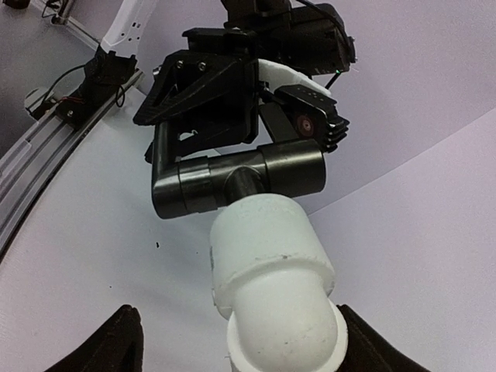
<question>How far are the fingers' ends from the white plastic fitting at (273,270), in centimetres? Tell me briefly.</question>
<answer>My estimate: 3.9 cm.</answer>
